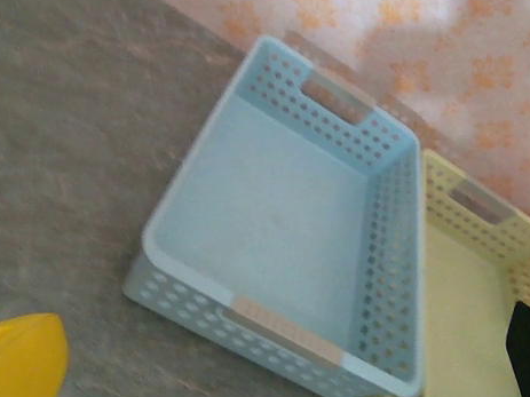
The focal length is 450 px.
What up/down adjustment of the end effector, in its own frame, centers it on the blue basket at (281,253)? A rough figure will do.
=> 18 cm down
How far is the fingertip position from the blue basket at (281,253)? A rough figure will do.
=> 32 cm
